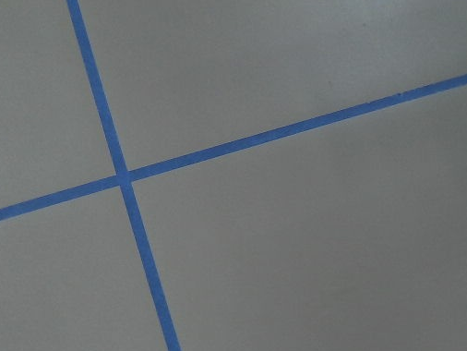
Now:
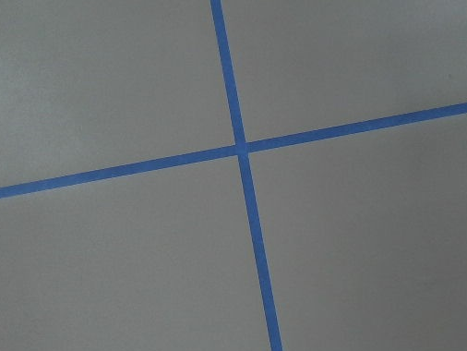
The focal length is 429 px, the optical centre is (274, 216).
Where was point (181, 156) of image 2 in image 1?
[56, 194]
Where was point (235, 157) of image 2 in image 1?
[117, 188]
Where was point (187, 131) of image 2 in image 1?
[61, 166]
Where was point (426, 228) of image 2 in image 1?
[328, 237]
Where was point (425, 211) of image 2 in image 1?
[323, 219]
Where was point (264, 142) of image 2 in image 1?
[148, 169]
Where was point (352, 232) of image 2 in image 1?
[252, 251]
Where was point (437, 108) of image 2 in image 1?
[322, 116]
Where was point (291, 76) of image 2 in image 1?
[169, 97]
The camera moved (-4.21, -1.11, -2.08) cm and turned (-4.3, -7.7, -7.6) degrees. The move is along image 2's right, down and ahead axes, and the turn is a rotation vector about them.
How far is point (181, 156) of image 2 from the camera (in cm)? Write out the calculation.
Same point in image 1: (56, 194)
Lens distortion: small
Without the rotation = (56, 194) rotated by (4.3, 7.7, 7.6) degrees = (129, 140)
Shift in x = 129 − 181 = -52 px
Pixels from centre = 129 − 274 = -145 px
Depth = (focal length × move right − pixels from centre × move ahead) ÷ shift = (429 × (-4.21) − (-145) × (-2.08)) ÷ (-52) = (-1806.09 − 301.6) ÷ (-52) = -2107.69 ÷ (-52) = 40.5 cm
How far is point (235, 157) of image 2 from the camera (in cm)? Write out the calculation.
Same point in image 1: (117, 188)
Lens distortion: small
Without the rotation = (117, 188) rotated by (4.3, 7.7, 7.6) degrees = (185, 141)
Shift in x = 185 − 235 = -50 px
Pixels from centre = 185 − 274 = -89 px
Depth = (focal length × move right − pixels from centre × move ahead) ÷ shift = (429 × (-4.21) − (-89) × (-2.08)) ÷ (-50) = (-1806.09 − 185.12) ÷ (-50) = -1991.21 ÷ (-50) = 39.8 cm
